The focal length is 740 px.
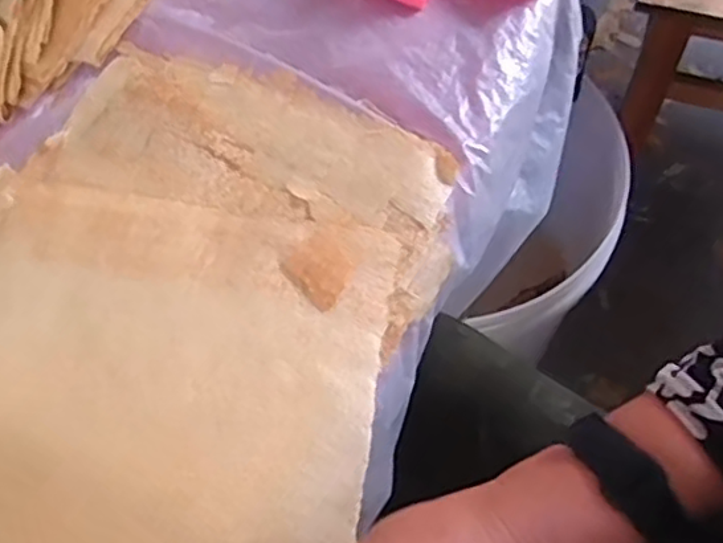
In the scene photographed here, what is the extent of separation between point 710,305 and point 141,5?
105.7 centimetres

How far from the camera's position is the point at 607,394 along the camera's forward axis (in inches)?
46.02

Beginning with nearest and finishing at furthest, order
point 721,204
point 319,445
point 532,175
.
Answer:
point 319,445 < point 532,175 < point 721,204

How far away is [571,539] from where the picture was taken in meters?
0.347

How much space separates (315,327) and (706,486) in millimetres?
225

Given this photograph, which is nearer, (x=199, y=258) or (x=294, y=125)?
(x=199, y=258)

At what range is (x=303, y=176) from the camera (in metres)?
0.531

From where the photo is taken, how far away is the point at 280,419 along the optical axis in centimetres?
42.0

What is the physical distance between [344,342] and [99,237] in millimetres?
182

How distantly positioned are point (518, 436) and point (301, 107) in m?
0.293

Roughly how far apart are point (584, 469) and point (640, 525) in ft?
0.105

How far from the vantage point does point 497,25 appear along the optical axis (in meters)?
0.628

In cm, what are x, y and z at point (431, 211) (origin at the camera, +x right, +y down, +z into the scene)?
(4.8, -4.2, 51.5)

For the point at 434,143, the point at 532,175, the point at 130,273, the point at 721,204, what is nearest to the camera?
the point at 130,273

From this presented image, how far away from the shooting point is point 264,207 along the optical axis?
51.7 cm

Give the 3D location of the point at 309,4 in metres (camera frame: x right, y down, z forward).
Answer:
(-0.047, -0.239, 0.653)

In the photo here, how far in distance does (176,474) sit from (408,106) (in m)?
0.324

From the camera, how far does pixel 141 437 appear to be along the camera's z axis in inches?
16.58

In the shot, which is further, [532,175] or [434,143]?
[532,175]

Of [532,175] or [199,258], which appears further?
[532,175]

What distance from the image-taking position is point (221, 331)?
453mm

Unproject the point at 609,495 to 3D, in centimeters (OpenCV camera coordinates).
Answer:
(11.3, 10.2, 34.7)

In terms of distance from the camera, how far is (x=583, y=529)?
0.347 m
